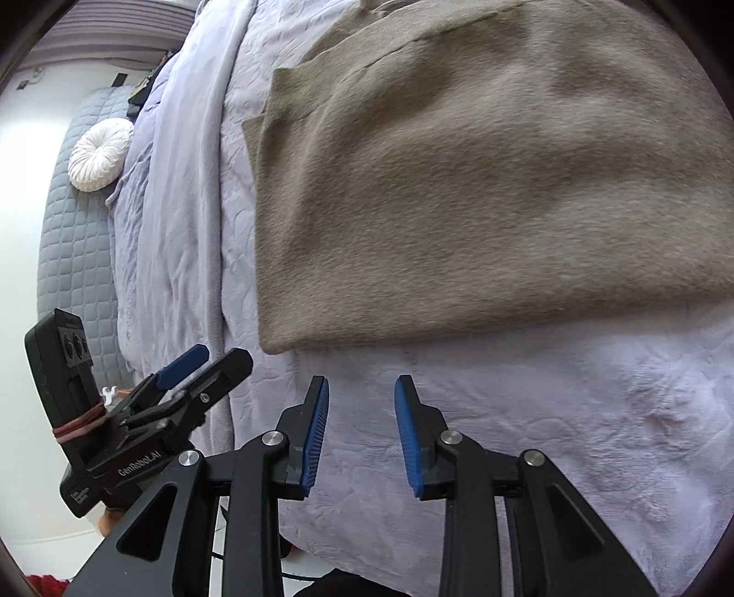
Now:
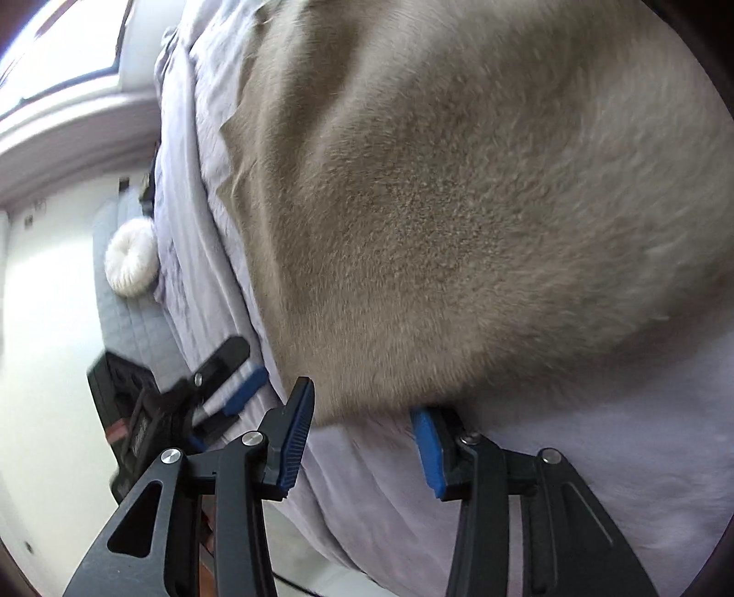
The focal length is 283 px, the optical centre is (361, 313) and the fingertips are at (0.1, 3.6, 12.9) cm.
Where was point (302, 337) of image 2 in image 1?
[296, 271]
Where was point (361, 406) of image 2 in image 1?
[343, 334]
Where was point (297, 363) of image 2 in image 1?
[283, 291]
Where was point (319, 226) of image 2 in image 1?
[357, 193]
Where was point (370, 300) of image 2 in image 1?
[378, 256]
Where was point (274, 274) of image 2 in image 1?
[290, 214]
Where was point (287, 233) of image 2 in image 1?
[324, 188]
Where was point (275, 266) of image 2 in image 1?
[295, 208]
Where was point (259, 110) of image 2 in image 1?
[333, 82]
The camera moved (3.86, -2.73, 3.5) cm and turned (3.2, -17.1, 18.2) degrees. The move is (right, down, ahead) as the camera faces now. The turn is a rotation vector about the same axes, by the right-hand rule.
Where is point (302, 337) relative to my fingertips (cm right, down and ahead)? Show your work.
In image 1: (296, 271)
Lens distortion: small
Without the rotation = (296, 271) rotated by (-3.2, 17.1, -18.2) degrees = (373, 296)
Parallax in x = 373 - 302 = 71 px
Pixels from centre = 373 - 361 = 12 px
Depth = (focal length * move right - pixels from centre * move ahead) / parallax = (283 * 3.86 - 12 * 3.5) / 71 = (1092.38 - 42) / 71 = 1050.38 / 71 = 14.8 cm
Right of the camera = (x - centre x) * depth / focal length = (302 - 361) * 14.8 / 283 = -3.1 cm
Down from the camera = (y - centre y) * depth / focal length = (337 - 313) * 14.8 / 283 = 1.3 cm
Offset = (right, down, depth) - fingertips = (-3.1, 1.3, 14.8) - (0.1, 3.6, 12.9) = (-3.2, -2.3, 1.9) cm
Would closing now pinch that exact spot? no
